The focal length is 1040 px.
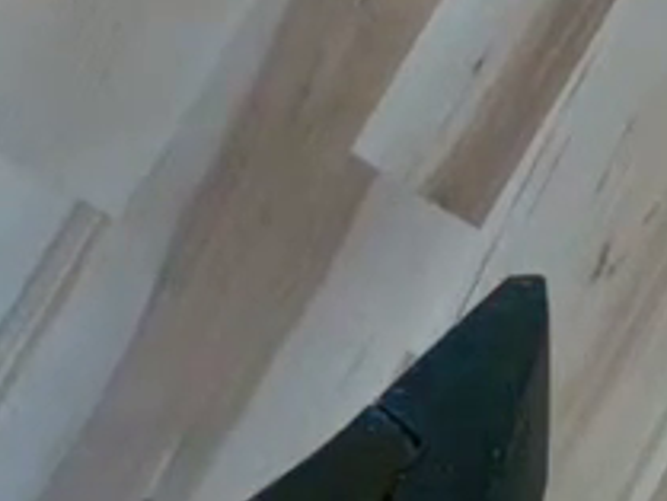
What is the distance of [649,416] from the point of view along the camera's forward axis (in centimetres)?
30.9

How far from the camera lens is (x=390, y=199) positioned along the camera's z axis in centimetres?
30.1

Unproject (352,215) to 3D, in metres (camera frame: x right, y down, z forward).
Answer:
(0.007, -0.010, 0.301)

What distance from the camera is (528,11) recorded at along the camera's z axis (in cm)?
29.5

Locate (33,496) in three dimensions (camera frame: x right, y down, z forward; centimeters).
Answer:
(-7.8, 6.5, 30.7)

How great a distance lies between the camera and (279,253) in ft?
0.99

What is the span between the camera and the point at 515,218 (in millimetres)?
302

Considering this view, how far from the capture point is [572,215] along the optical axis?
0.30m

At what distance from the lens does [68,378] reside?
11.97 inches

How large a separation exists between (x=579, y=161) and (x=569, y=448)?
3.39 inches

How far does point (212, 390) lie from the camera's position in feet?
1.00

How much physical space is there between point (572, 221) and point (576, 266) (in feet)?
0.04

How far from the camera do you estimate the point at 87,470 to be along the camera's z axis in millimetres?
307

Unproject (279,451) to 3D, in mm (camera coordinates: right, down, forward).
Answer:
(-13, 56, 307)

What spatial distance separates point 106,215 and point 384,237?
7.6cm
